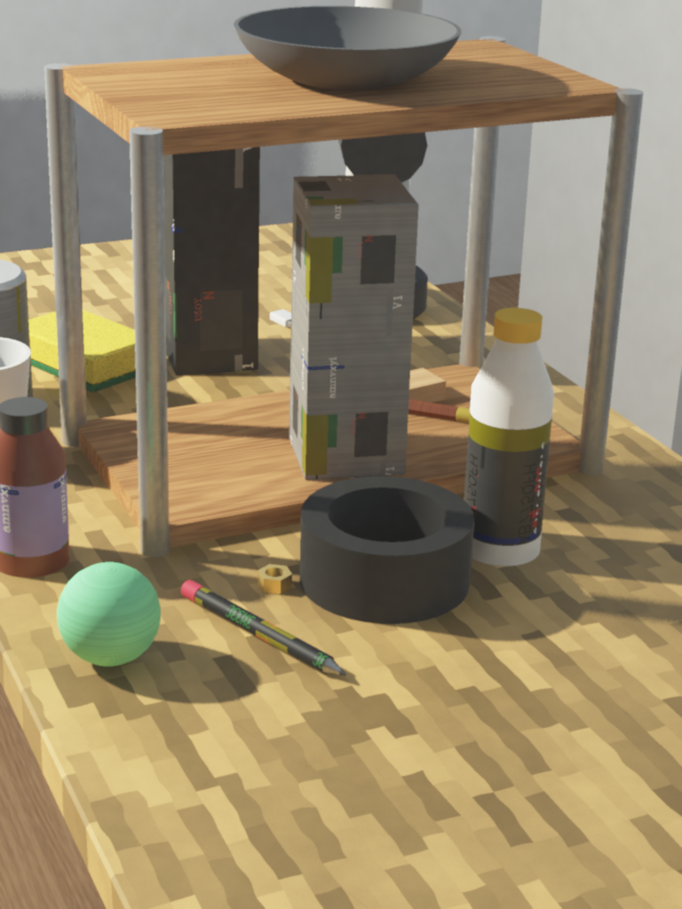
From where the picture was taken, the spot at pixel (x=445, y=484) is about 118 cm away.
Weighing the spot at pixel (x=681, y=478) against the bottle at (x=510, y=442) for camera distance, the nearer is the bottle at (x=510, y=442).
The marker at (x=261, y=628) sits 99 cm from the camera.
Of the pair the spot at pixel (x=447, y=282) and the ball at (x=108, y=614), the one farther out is the spot at pixel (x=447, y=282).
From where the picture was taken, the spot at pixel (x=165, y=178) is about 134 cm away.
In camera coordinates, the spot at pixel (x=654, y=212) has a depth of 298 cm.
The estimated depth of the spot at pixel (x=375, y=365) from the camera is 114 cm.
